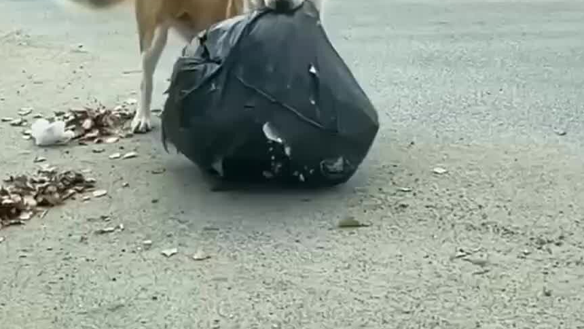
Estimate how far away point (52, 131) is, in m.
6.934
